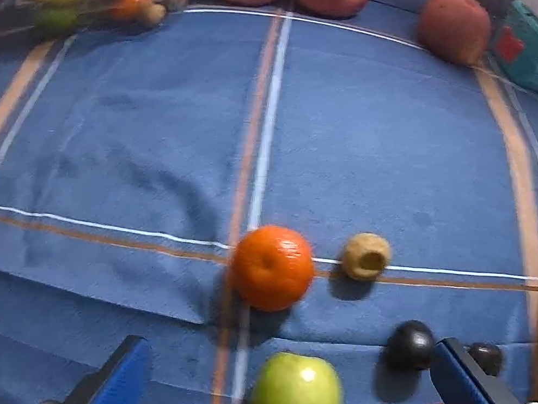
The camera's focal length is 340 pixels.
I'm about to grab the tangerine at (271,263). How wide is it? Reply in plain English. It measures about 36 mm.
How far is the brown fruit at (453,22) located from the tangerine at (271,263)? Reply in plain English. They're about 272 mm apart.
